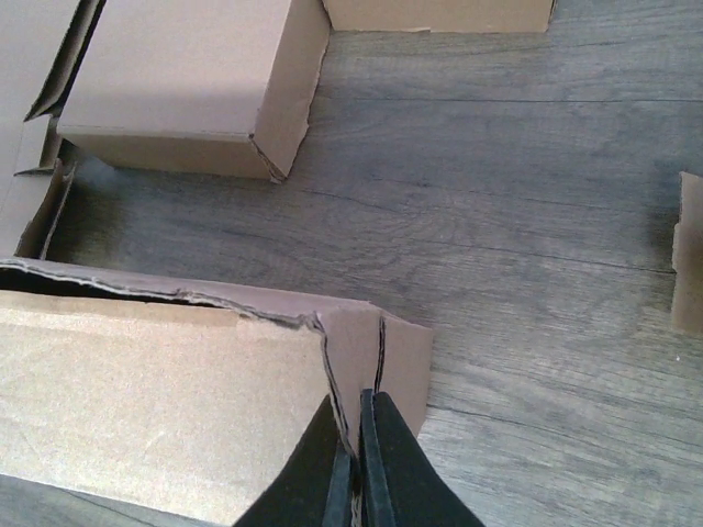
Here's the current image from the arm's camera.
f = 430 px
From the camera's viewpoint, the farther of the surface at (x=226, y=269) and the surface at (x=449, y=483) is the surface at (x=226, y=269).
From the camera's viewpoint, the farther of the surface at (x=112, y=348) and the surface at (x=500, y=423) is the surface at (x=500, y=423).
From the camera's viewpoint, the farther of the surface at (x=555, y=291) and the surface at (x=142, y=47) is the surface at (x=142, y=47).
The estimated depth of the surface at (x=674, y=484) from the camera is 239 millimetres.
